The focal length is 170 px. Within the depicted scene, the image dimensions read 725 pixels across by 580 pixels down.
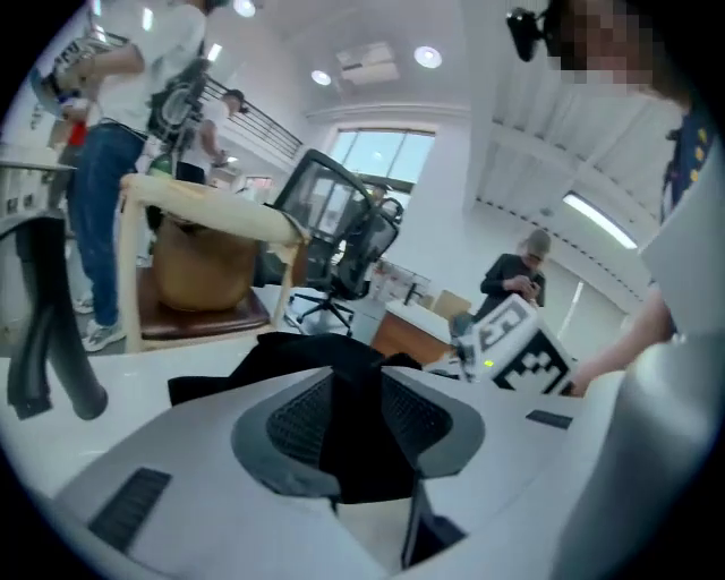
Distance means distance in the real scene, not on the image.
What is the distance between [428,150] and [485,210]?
187.4cm

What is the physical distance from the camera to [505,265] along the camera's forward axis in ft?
3.422

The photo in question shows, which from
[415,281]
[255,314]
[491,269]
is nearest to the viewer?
[255,314]

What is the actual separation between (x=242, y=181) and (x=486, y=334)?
6.682 m

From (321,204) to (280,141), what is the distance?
229.42 inches

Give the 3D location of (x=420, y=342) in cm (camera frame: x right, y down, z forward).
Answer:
(34.9, 32.1, 91.5)

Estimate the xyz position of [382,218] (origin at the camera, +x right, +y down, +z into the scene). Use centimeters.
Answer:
(16.5, -49.1, 117.5)

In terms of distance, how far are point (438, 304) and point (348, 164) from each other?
14.596 ft

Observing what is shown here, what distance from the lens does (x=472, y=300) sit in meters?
2.950

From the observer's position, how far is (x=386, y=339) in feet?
3.296

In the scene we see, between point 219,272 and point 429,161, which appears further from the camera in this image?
point 429,161

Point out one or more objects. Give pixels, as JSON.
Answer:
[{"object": "hair dryer", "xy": [52, 340]}]

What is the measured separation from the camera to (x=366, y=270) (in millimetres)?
1331

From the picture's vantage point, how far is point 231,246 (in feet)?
1.067

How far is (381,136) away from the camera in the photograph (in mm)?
3874

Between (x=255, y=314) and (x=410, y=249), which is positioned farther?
(x=410, y=249)

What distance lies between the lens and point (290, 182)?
0.568 m

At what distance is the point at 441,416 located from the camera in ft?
0.196
